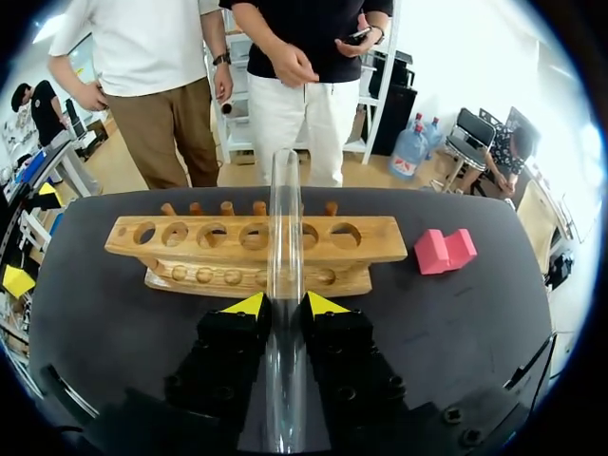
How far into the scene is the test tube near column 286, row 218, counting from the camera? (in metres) 0.124 metres
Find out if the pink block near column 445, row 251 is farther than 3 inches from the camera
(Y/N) Y
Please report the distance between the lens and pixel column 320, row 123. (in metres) 0.610 metres
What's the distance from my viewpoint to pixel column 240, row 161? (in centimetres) 153.3 centimetres
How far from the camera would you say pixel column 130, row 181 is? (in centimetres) 143.4 centimetres
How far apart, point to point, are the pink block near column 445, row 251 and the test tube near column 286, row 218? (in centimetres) 19.1 centimetres
